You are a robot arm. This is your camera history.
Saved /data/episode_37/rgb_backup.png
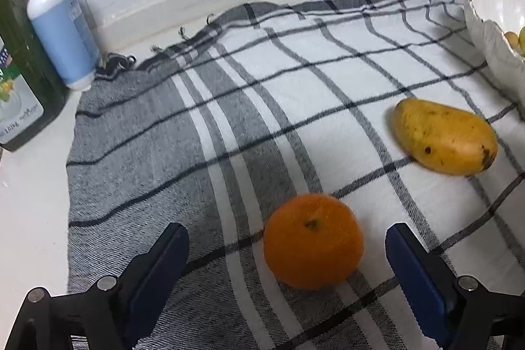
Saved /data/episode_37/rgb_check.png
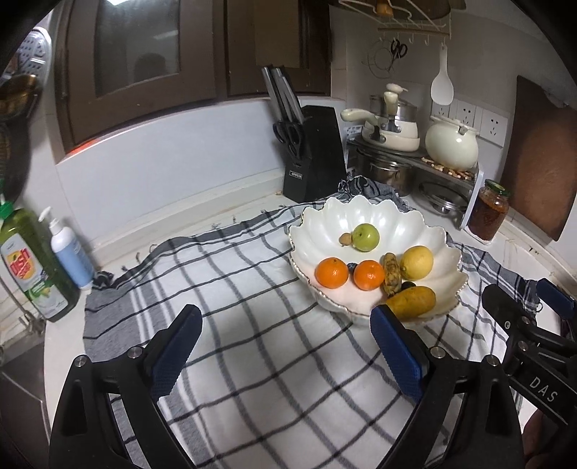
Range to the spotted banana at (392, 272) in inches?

11.9 inches

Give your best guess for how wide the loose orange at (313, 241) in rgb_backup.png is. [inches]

1.8 inches

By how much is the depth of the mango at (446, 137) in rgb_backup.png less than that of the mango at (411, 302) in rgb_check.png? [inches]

3.0 inches

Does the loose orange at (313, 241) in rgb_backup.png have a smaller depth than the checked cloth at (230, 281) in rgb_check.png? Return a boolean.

true

